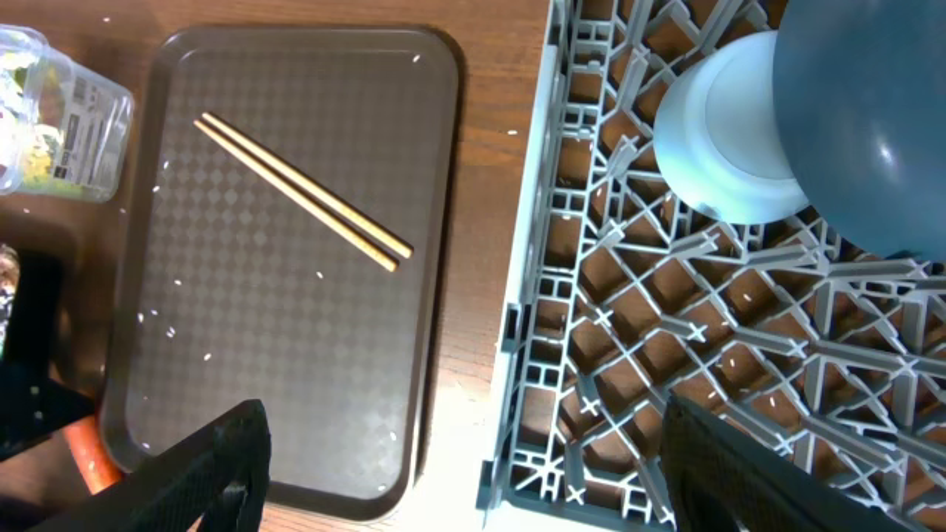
Prompt: How far would the fingers have to move in a straight line to touch the dark brown serving tray at <284, 324>? Answer in a sentence.
Response: The Euclidean distance from the gripper fingertips to the dark brown serving tray at <284, 324> is 36 cm.

